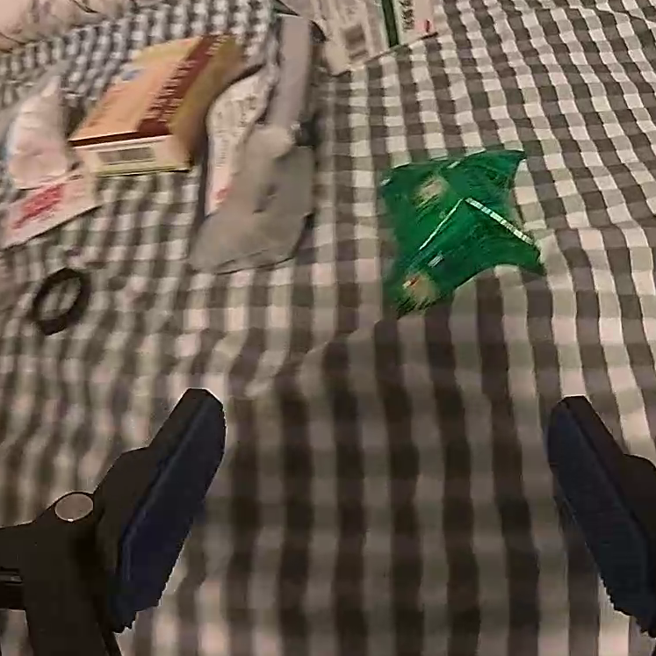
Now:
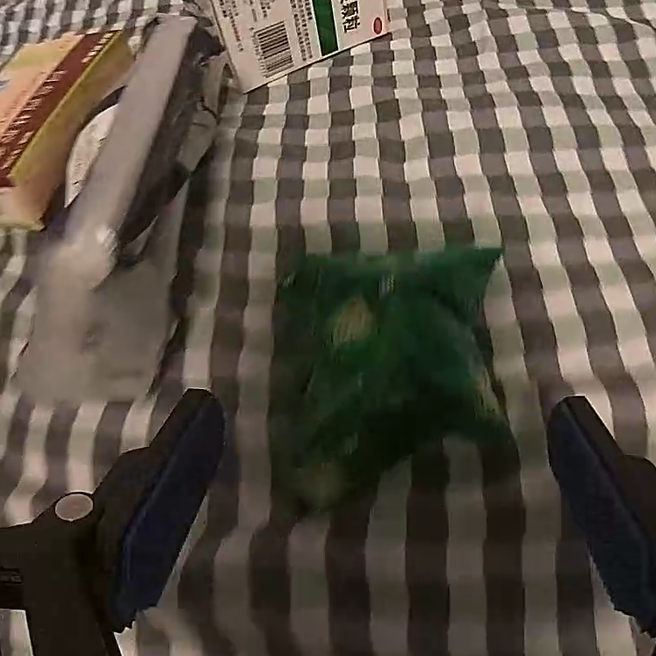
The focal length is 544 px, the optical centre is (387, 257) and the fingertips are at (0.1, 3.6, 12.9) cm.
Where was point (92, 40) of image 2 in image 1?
[210, 40]
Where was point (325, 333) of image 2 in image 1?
[415, 196]
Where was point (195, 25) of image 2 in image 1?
[312, 21]
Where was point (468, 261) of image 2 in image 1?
[503, 156]
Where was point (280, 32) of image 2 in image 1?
[360, 31]
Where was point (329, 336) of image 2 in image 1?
[418, 198]
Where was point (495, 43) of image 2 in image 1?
[514, 34]
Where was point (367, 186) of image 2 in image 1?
[432, 127]
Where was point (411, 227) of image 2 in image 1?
[463, 148]
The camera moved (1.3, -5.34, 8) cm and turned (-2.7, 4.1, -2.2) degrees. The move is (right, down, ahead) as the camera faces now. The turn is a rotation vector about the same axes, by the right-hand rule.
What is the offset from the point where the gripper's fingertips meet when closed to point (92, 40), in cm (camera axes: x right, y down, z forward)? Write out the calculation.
Match in image 1: (210, 40)
Lens distortion: too large to triangulate
Depth by eye ≈ 21.9 cm
Right of the camera ≈ -14.2 cm
Down from the camera ≈ -10.5 cm
From the fingertips = (right, down, depth) - fingertips = (-14.2, -10.5, 21.9) - (0.1, 3.6, 12.9) = (-14.3, -14.1, 9.0) cm
Between the fingers? no
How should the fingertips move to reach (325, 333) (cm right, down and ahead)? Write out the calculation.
Match in image 1: (415, 196)
Lens distortion: small
Corrected for the turn = (415, 196) rotated by (2.7, -4.1, 2.2) degrees = (379, 170)
Parallax in y = 170 - 333 = -163 px
Pixels from centre = 170 - 257 = -87 px
Depth = (focal length * move down - pixels from centre * move ahead) / parallax = (544 * (-5.34) - (-87) * 8) / (-163) = (-2904.96 - (-696)) / (-163) = -2208.96 / (-163) = 13.6 cm
Right of the camera = (x - centre x) * depth / focal length = (325 - 387) * 13.6 / 544 = -1.5 cm
Down from the camera = (y - centre y) * depth / focal length = (333 - 257) * 13.6 / 544 = 1.9 cm
From the fingertips = (right, down, depth) - fingertips = (-1.5, 1.9, 13.6) - (0.1, 3.6, 12.9) = (-1.6, -1.7, 0.7) cm
Between the fingers? maybe
